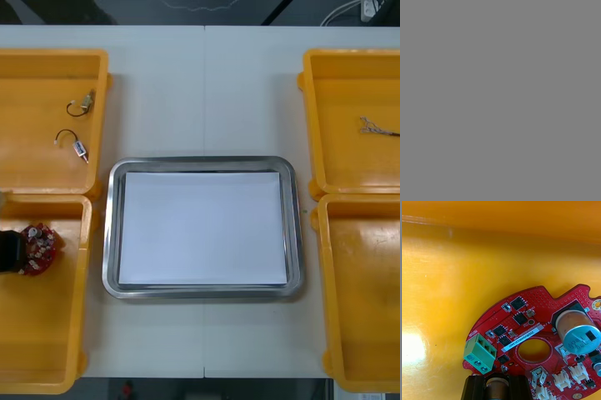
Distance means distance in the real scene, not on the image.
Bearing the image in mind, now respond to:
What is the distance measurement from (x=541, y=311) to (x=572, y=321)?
16mm

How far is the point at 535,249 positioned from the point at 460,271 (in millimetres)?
39

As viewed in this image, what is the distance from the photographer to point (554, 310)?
0.278 feet

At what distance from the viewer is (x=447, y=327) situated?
0.091m

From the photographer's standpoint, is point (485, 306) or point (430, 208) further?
point (485, 306)

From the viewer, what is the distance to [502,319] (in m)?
0.087

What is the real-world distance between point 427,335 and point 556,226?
90 mm

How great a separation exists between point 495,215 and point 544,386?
10.1cm

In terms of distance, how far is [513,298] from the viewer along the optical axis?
8.3 centimetres

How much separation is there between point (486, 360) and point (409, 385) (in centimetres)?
6.0

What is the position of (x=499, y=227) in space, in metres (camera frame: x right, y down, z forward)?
(-0.001, -0.034, 0.077)

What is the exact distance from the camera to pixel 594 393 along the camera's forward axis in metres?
0.136

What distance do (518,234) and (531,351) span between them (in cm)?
6.7

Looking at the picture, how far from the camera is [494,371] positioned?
10.0 cm

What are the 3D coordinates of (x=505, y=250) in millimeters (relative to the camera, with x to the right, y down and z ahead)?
(2, -25, 81)

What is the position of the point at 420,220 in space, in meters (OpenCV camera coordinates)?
(-0.036, -0.035, 0.070)

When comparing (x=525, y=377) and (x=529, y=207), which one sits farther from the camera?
(x=525, y=377)

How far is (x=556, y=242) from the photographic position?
8.3 cm

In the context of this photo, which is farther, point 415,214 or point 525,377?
point 525,377

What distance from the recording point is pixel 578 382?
9.7 cm

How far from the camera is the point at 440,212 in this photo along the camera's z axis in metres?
0.071
